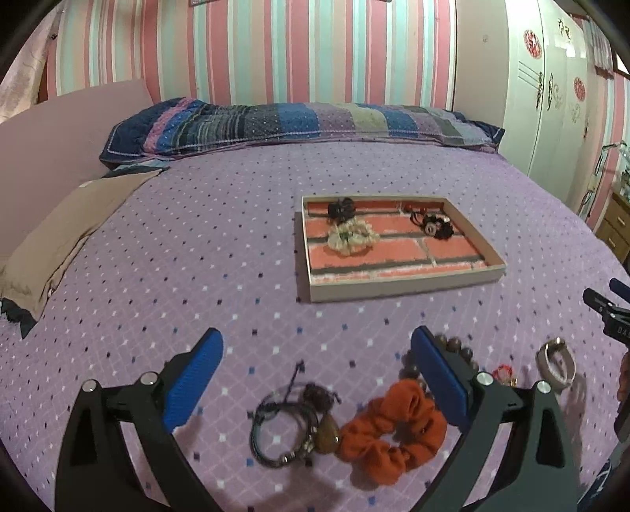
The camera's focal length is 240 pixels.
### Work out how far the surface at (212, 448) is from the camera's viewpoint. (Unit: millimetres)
161

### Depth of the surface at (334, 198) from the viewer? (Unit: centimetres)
47.7

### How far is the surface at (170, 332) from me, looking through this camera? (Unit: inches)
10.4

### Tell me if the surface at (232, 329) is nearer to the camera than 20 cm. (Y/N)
N

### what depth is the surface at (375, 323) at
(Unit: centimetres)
28.5

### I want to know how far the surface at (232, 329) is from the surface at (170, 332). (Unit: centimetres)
8.7

